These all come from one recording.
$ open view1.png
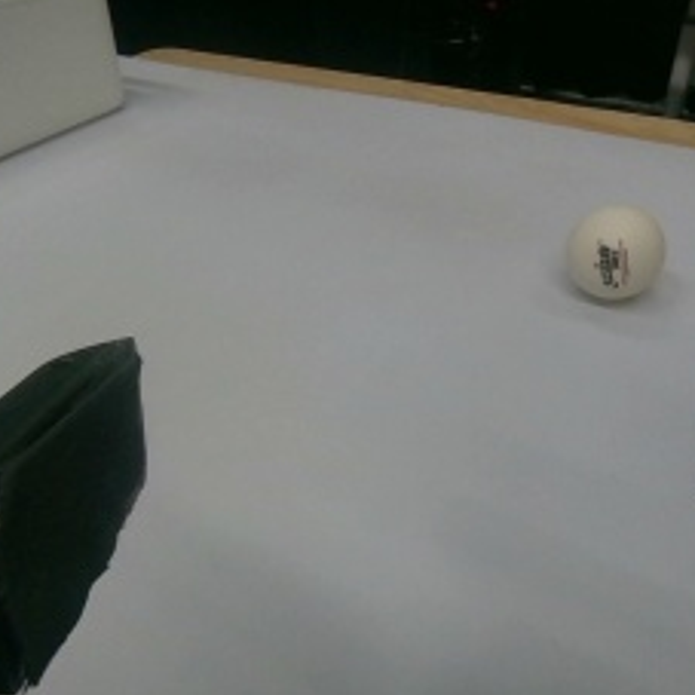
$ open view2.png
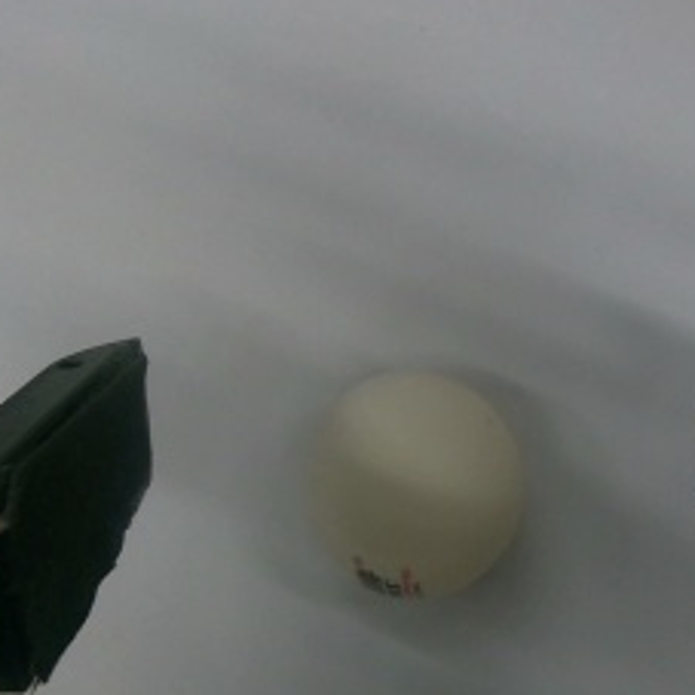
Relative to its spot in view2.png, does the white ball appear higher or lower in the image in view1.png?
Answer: higher
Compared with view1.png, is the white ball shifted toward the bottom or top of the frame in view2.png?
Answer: bottom
